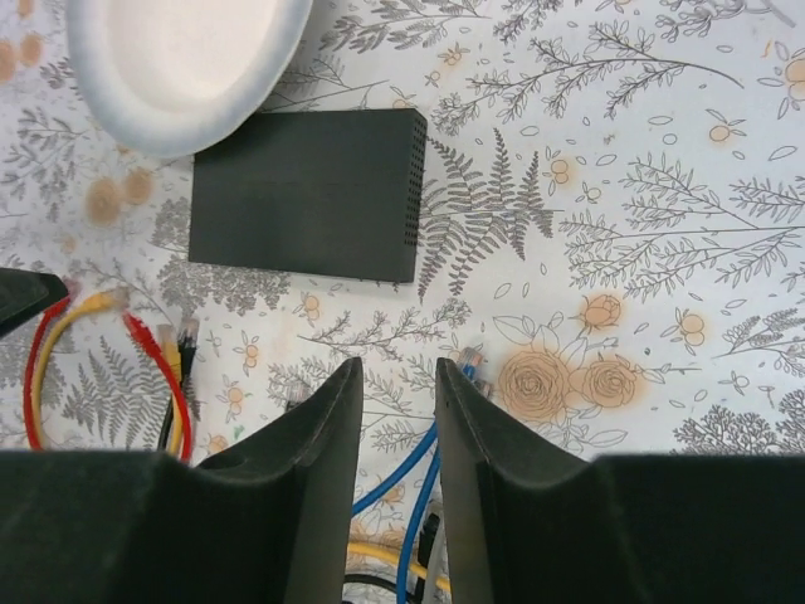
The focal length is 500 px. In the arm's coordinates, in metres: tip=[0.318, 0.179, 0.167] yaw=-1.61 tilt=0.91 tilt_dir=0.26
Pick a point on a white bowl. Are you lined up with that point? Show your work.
White bowl: at (171, 72)
Going straight down, the gripper lands at: (495, 336)
Error right in the image ≈ -0.230 m
Error up in the image ≈ 0.186 m
Image right, in the arm's axes = (cos(yaw), sin(yaw)) = (cos(-1.61), sin(-1.61)) = (-0.039, -0.999)
Image up, in the arm's axes = (-sin(yaw), cos(yaw)) = (0.999, -0.039)
Move = error right * image right + error up * image up = -0.230 * (-0.039, -0.999) + 0.186 * (0.999, -0.039) = (0.195, 0.223) m
Goal = tip + move = (0.318, 0.179) + (0.195, 0.223) = (0.513, 0.402) m
Length of the move = sqrt(0.195^2 + 0.223^2) = 0.296 m
Lined up (within 0.02 m)? 0.296 >= 0.02, so no
